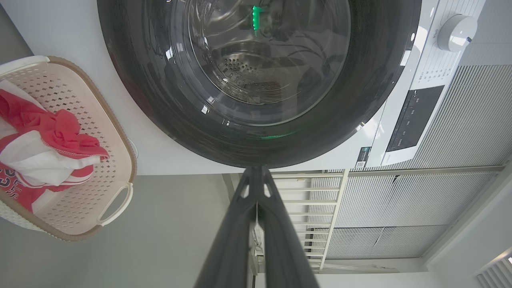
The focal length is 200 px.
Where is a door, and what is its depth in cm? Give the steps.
Position in the image: (360, 100)
Opposite edges: (124, 84), (395, 84)
Apparent size = 395 − 124 = 271 px
True size ≈ 48.2 cm
Distance = focal length × true size ÷ apparent size = 200 × 48.2 ÷ 271 = 35.6 cm
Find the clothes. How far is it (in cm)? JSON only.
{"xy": [56, 132], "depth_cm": 26.2}
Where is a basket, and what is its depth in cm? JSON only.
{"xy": [120, 160], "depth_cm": 45.8}
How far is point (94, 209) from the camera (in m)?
0.385
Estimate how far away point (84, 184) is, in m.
0.429
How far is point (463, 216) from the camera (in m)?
1.895
